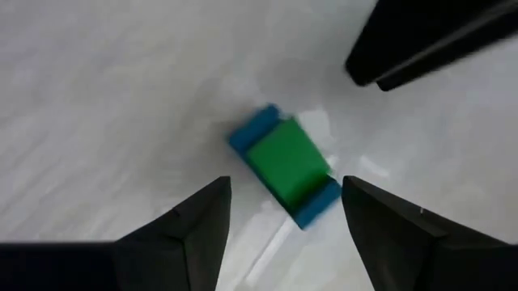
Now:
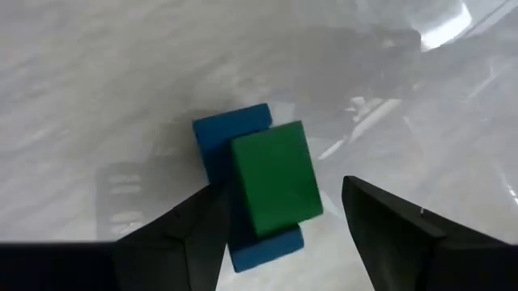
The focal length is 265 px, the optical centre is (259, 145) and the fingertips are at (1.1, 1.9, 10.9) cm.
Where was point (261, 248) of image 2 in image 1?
[314, 203]
